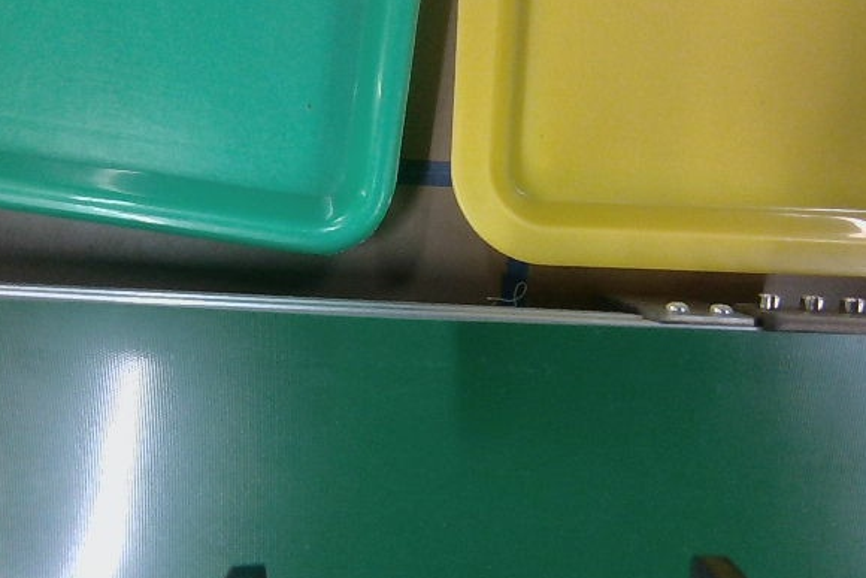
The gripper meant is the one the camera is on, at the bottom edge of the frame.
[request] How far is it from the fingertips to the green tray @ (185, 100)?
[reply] 0.211 metres
